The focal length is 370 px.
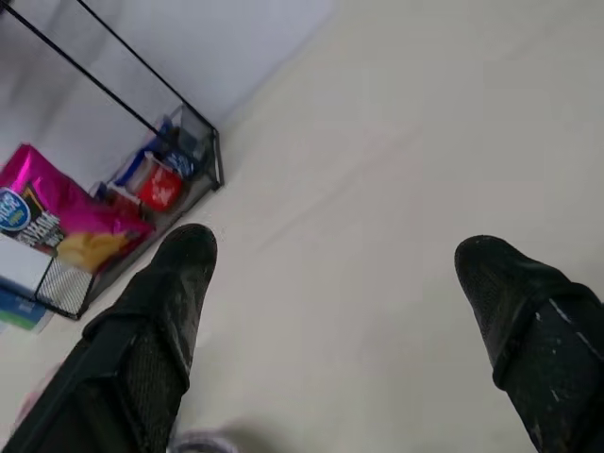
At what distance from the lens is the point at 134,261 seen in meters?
0.495

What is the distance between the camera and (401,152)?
0.851ft

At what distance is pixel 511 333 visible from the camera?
0.243ft

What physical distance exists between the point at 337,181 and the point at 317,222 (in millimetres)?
38

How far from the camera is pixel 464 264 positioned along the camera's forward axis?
96 mm

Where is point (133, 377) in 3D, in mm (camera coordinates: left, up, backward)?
(28, -25, -62)

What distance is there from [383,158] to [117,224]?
376 mm

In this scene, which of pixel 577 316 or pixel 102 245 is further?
pixel 102 245

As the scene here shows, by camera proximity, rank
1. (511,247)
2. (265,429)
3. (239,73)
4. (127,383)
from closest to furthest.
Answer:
(127,383), (511,247), (265,429), (239,73)

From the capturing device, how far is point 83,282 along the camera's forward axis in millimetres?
605

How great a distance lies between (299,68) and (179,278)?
0.481 m

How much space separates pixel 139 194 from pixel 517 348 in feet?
1.610

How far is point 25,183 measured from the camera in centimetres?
42.9

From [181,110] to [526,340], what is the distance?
0.529 m

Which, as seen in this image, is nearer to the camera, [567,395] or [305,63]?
[567,395]

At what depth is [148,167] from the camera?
481mm

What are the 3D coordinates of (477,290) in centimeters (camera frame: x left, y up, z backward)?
(-4.4, -1.6, -9.1)

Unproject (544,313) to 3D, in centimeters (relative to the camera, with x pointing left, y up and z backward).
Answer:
(-4.5, -1.6, -6.7)

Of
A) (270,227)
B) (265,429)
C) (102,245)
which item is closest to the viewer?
(265,429)

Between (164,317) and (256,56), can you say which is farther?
(256,56)

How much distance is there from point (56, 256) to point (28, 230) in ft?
0.162

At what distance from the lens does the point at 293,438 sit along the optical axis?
0.586 ft

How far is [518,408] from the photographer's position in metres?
0.075
